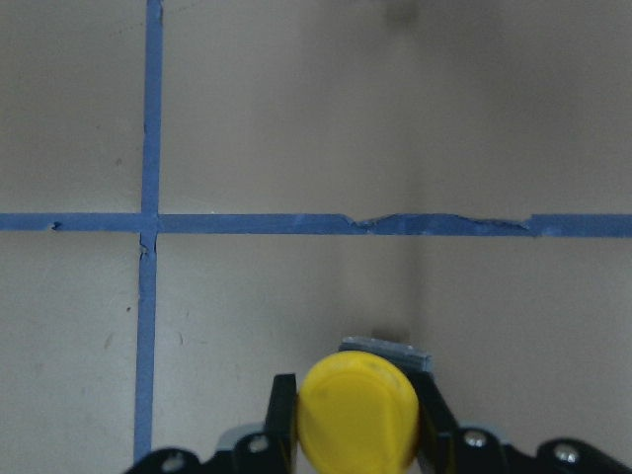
- From the camera, how far is the spot at (538, 439)? Measure in centimeters. Just the number.
= 19.7
- I'd like the distance from the camera to the spot at (412, 108). Measure in centimeters. Just the number.
= 21.4
- Distance from the spot at (424, 453) to the spot at (516, 35)? Measure in centimeters. Just the number.
= 17.9
- Give me the range from the camera to the spot at (516, 35). Measure in centimeters. Just the number.
= 20.5
- What depth does the camera see the spot at (130, 362) at? Measure in centimeters. Just the number.
= 24.2
- camera to the spot at (110, 354) distance pls
Measure in centimeters. Just the number.
= 24.5
- How far is the spot at (130, 362) to the spot at (538, 439)? Measure in centimeters. Just the number.
= 20.0
- Report the depth value at the spot at (424, 453). Measure in centimeters. Just the number.
= 13.6
